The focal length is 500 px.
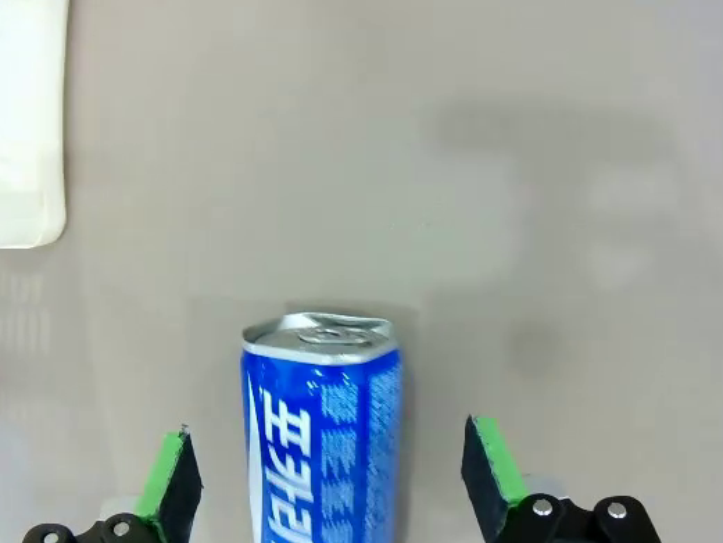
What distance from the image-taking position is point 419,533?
0.190 m

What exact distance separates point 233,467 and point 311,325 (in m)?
0.088

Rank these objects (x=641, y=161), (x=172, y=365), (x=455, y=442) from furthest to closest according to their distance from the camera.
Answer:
(x=172, y=365) > (x=455, y=442) > (x=641, y=161)

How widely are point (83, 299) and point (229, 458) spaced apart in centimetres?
10.4

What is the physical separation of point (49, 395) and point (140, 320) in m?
0.093

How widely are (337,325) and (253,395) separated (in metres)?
0.041

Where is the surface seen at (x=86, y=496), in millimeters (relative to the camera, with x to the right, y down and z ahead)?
(-162, 132, 241)

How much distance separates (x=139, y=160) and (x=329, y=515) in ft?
0.524

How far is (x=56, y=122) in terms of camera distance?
19.8 cm

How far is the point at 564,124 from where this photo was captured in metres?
0.153

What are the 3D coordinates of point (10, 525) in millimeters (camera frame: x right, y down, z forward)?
(-269, 194, 277)

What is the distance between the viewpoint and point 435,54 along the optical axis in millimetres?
160

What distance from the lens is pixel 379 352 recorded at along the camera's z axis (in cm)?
14.6

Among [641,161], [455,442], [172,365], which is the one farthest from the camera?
[172,365]

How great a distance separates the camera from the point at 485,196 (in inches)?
6.45

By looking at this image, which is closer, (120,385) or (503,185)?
(503,185)

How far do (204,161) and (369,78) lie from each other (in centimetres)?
7.3

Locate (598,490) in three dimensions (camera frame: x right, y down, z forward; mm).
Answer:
(95, 86, 169)

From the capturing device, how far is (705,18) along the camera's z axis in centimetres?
13.2

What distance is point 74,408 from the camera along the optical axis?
0.753 feet

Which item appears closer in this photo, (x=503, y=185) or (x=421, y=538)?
(x=503, y=185)

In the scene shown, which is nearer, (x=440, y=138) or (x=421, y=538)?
(x=440, y=138)

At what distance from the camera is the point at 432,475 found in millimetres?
185
